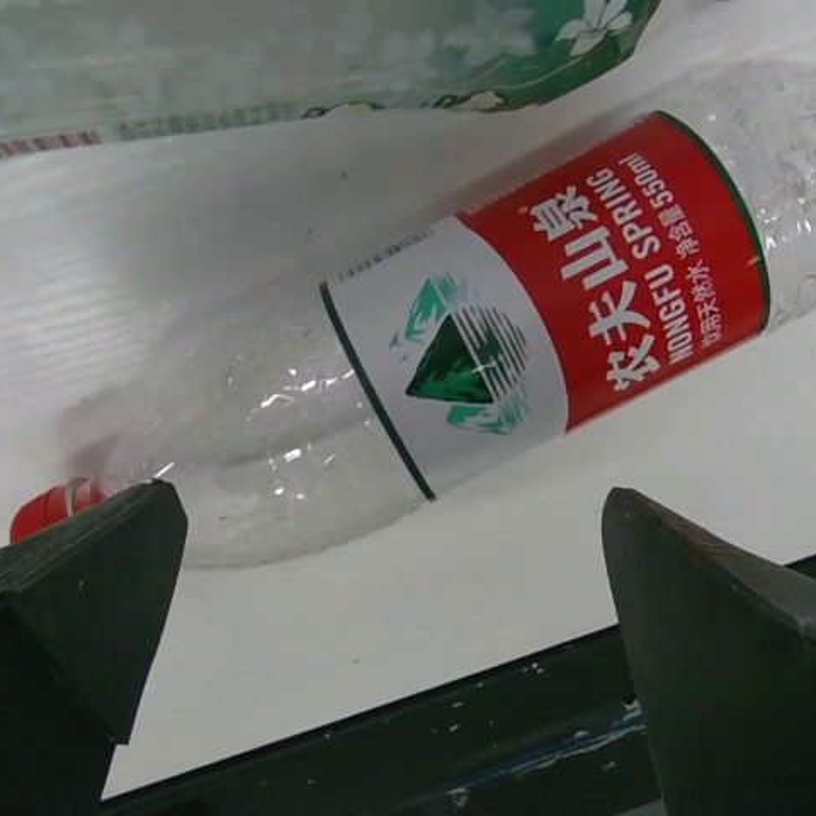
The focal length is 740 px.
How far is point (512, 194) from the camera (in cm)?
17.2
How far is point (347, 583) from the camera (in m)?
0.264
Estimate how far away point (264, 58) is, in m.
0.125
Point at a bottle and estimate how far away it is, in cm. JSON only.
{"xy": [356, 391], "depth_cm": 16.5}
